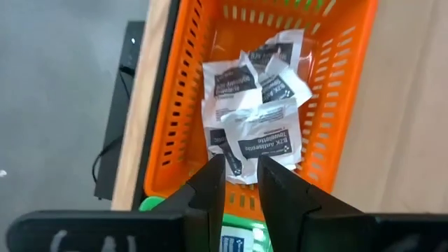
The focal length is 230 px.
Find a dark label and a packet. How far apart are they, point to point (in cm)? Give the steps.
Dark label: pixel (271, 145), depth ≈ 16.5 cm
Packet: pixel (262, 128), depth ≈ 16.3 cm
Difference across the image ≈ 1.5 cm
Depth difference = 16.5 - 16.3 = 0.2 cm
Distance = sqrt(difference across the image^2 + depth difference^2) = sqrt(1.5^2 + 0.2^2) = 1.5 cm
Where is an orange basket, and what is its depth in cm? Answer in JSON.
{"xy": [222, 26], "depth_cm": 18.2}
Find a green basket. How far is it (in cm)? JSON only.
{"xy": [232, 220], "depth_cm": 13.7}
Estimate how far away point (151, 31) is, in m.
0.187
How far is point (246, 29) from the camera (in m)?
0.182
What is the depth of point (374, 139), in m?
0.184
